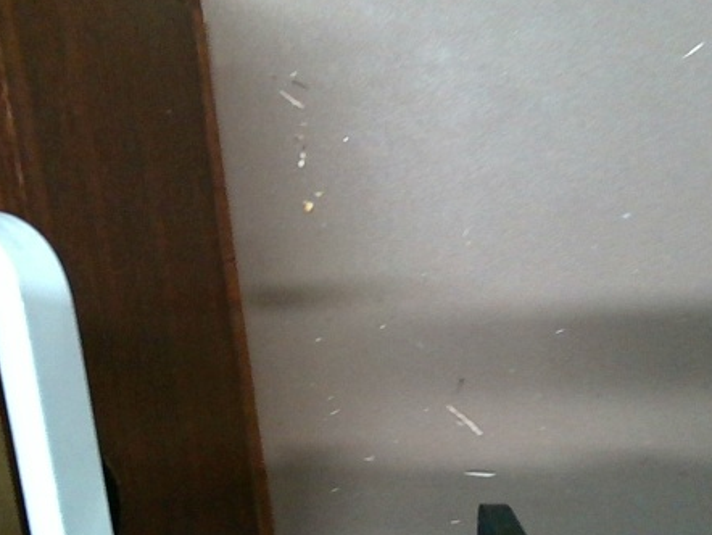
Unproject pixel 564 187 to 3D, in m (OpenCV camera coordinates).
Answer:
(0.073, -0.028, 0.223)

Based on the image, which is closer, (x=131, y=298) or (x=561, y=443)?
(x=131, y=298)

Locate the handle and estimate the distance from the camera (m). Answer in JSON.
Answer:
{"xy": [29, 418], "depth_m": 0.107}

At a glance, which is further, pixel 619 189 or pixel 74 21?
pixel 619 189

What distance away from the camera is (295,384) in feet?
0.86

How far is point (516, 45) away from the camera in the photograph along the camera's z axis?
221 millimetres

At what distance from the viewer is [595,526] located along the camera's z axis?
234 millimetres

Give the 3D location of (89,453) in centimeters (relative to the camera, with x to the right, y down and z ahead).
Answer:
(-5.2, 3.6, 11.7)

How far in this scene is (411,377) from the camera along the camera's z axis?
0.810 ft

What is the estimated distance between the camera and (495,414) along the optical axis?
0.24m

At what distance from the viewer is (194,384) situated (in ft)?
0.73

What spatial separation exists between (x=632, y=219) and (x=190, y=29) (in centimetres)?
17.8

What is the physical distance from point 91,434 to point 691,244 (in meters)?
0.20

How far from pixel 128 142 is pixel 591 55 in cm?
15.6

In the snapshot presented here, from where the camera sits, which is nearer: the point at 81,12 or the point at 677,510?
the point at 81,12

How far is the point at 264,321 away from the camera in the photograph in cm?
26.1

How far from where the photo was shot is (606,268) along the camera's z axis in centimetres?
22.2

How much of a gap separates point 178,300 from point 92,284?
44 mm
